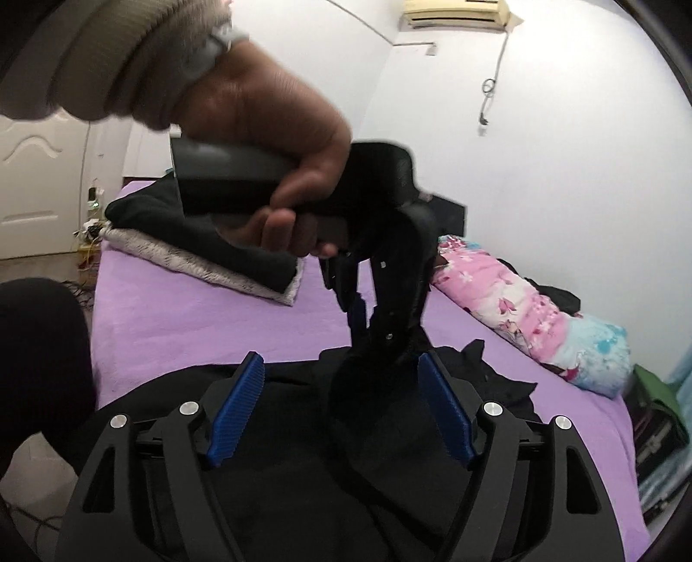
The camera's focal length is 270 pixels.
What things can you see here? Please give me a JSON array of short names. ["hand", "black handheld device", "bed with purple sheet", "dark fabric", "folded dark bedding", "pink and blue floral bundle", "air conditioner", "hanging cord with plug", "white door", "gripper jaws with blue pads"]
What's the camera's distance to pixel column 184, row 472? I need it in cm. 4.6 cm
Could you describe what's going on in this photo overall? A hand in a ribbed sleeve holds a black handheld device over some dark fabric on a bed with a purple sheet. Folded bedding and a pink and blue flowered bundle lie on the bed, in a room with pale walls. Black gripper jaws with blue pads show at the bottom of the view.
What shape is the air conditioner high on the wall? A long, boxy rectangle
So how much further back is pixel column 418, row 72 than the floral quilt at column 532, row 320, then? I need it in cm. 57.4 cm
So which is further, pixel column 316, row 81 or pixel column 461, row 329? Pixel column 316, row 81
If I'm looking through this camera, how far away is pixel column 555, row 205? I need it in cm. 92.7 cm
